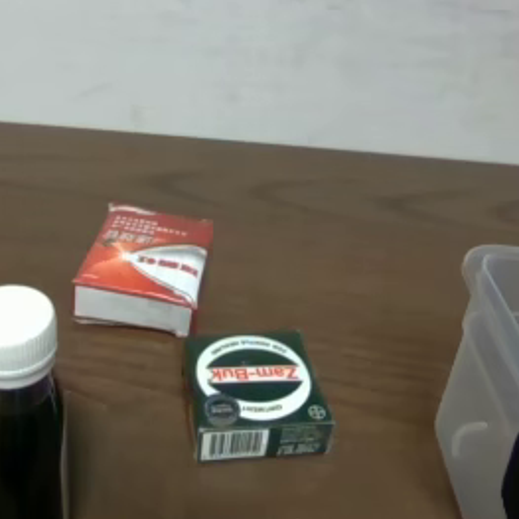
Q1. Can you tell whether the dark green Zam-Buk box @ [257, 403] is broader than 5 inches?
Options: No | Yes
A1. No

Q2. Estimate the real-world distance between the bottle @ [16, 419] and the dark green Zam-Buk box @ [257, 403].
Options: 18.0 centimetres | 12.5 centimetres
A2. 12.5 centimetres

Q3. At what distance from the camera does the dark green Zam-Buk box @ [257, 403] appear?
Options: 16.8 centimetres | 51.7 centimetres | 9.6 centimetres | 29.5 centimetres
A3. 29.5 centimetres

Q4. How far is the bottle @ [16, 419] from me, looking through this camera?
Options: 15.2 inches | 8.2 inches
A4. 8.2 inches

